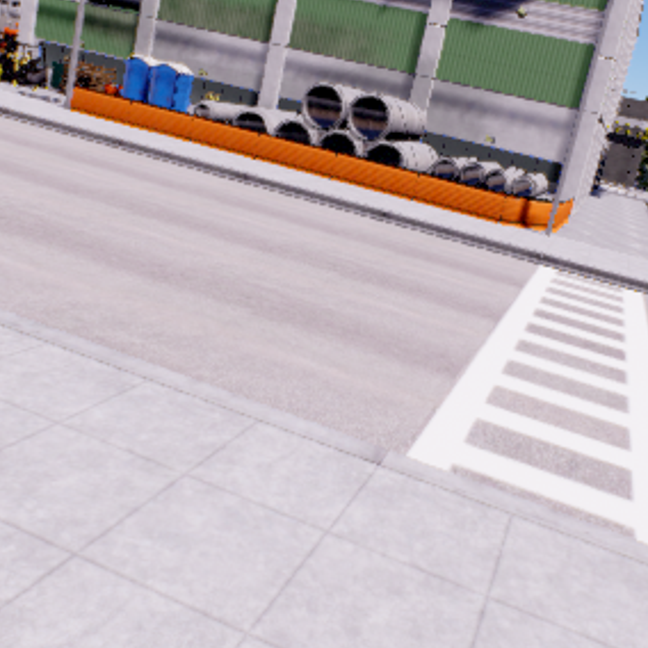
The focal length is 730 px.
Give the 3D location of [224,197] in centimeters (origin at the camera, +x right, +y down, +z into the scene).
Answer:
(-271, -363, 2039)

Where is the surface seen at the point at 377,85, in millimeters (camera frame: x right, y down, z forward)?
(2736, -12040, 35320)

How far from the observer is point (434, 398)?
9.40m

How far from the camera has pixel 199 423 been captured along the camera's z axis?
6972 millimetres

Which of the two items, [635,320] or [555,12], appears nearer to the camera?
[635,320]

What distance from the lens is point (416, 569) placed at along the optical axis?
18.0 ft

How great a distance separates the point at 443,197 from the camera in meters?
26.0

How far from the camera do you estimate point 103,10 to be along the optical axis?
40260 millimetres

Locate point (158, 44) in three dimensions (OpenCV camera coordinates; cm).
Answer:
(-898, -1548, 3942)

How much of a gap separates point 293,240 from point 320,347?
6858 millimetres

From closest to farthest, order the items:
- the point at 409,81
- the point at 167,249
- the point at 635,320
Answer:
the point at 167,249, the point at 635,320, the point at 409,81

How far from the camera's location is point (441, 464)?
7.71 meters

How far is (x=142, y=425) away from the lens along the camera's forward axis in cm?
673

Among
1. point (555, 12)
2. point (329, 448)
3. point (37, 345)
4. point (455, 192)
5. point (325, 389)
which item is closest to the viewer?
point (329, 448)

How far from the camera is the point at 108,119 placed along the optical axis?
101ft

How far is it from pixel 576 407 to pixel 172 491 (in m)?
6.31

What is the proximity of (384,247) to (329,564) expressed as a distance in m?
13.5

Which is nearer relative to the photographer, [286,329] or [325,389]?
[325,389]

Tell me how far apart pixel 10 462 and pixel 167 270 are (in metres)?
6.89

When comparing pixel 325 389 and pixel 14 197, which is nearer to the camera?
pixel 325 389

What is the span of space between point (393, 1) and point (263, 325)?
28543mm

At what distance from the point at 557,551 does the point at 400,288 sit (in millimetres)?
8857

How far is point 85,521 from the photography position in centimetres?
532
